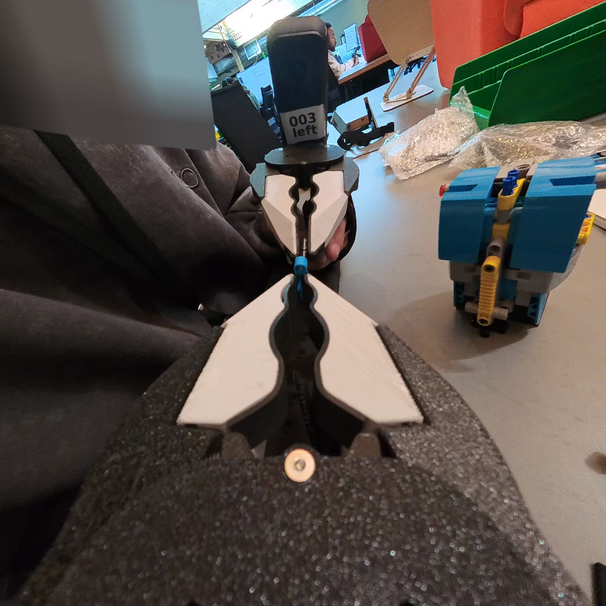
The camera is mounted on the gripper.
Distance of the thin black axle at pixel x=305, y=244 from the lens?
~15.7 centimetres

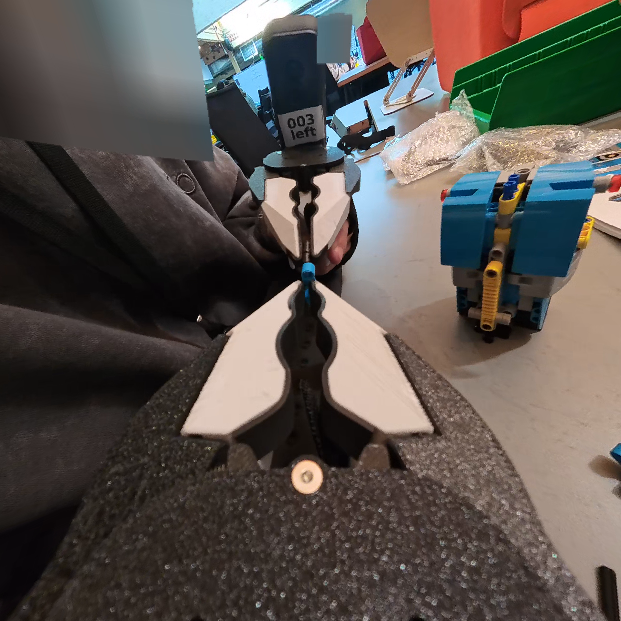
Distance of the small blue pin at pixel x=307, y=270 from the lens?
~13.9 centimetres

